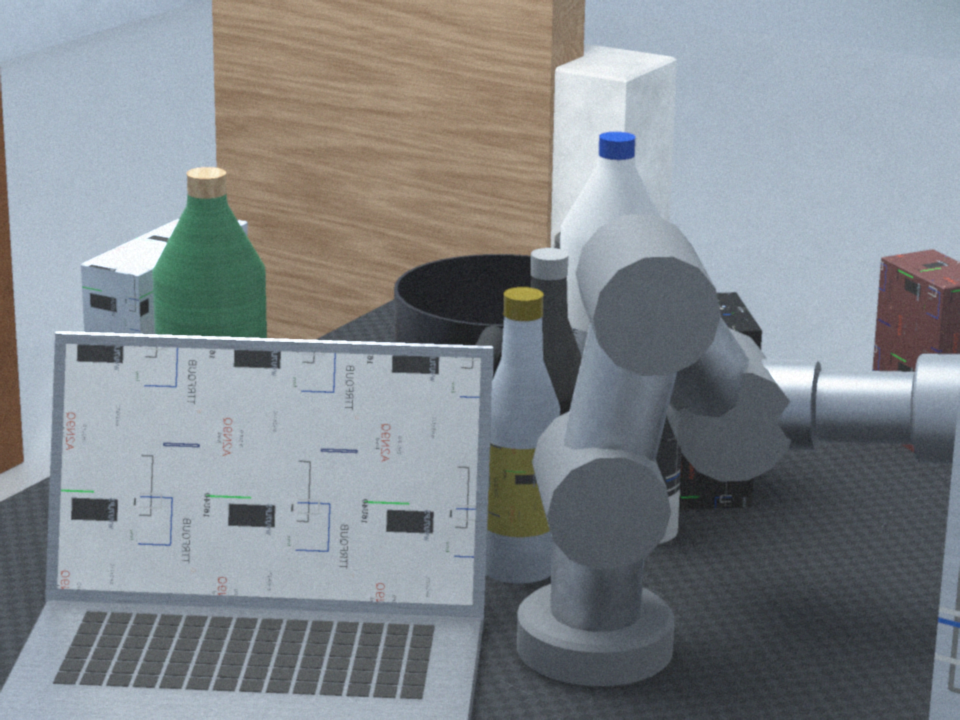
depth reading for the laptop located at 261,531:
1.8 meters
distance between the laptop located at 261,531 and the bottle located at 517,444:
0.2 meters
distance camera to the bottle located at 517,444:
1.8 meters
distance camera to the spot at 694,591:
1.9 meters
